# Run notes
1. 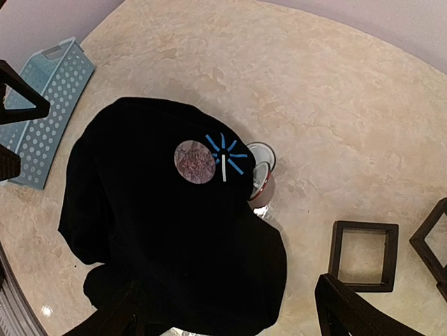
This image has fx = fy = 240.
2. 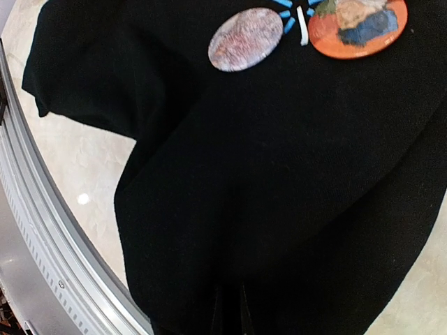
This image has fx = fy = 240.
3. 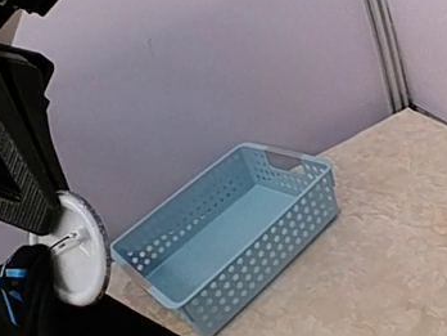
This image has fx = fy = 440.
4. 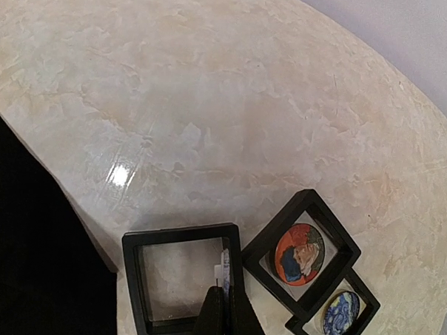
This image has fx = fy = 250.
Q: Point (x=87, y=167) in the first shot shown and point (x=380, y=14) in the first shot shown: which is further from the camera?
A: Given point (x=87, y=167) in the first shot shown and point (x=380, y=14) in the first shot shown, the farther one from the lens is point (x=380, y=14) in the first shot shown.
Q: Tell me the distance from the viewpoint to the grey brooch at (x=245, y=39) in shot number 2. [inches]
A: Measured from the camera, the grey brooch at (x=245, y=39) in shot number 2 is 4.4 in away.
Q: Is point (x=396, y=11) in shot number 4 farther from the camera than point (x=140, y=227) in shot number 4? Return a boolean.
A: True
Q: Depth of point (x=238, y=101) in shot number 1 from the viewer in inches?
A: The camera sees point (x=238, y=101) in shot number 1 at a depth of 11.9 in.
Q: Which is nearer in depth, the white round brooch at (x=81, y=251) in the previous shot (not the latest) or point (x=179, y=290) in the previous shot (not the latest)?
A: From the camera's viewpoint, the closer of the white round brooch at (x=81, y=251) in the previous shot (not the latest) and point (x=179, y=290) in the previous shot (not the latest) is the white round brooch at (x=81, y=251) in the previous shot (not the latest).
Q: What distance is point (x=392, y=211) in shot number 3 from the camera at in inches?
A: Point (x=392, y=211) in shot number 3 lies at roughly 23.0 in from the camera.
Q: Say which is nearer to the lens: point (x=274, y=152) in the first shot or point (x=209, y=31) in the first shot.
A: Between point (x=274, y=152) in the first shot and point (x=209, y=31) in the first shot, the one closer to the camera is point (x=274, y=152) in the first shot.
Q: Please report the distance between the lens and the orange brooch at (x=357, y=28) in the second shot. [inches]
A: Measured from the camera, the orange brooch at (x=357, y=28) in the second shot is 3.0 in away.
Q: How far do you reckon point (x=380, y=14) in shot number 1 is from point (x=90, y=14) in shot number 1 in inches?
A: The Euclidean distance from point (x=380, y=14) in shot number 1 to point (x=90, y=14) in shot number 1 measures 27.2 in.
